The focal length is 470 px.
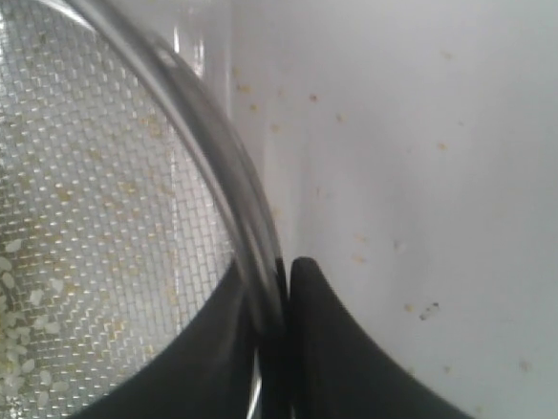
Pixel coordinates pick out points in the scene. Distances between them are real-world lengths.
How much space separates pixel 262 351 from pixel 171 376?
0.095 feet

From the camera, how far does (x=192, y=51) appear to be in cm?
13.1

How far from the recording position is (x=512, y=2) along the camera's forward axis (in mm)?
127

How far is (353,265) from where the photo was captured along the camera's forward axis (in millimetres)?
145

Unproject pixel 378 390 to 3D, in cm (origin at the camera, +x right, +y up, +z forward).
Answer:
(1.5, -2.6, 7.1)

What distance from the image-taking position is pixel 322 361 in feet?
0.26

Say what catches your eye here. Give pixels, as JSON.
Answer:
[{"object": "sieve", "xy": [187, 107]}]

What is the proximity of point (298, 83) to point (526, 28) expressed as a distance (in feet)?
0.21

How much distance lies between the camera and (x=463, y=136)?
5.33 inches

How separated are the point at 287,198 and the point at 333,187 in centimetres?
1.4

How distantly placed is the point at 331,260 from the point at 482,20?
8.1 centimetres

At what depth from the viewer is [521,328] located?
14.6 centimetres

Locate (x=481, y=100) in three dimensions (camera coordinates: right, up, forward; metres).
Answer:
(0.057, 0.031, 0.133)

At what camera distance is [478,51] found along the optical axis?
0.13m

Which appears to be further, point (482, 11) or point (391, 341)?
point (391, 341)

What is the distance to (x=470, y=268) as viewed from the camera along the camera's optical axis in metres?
0.14
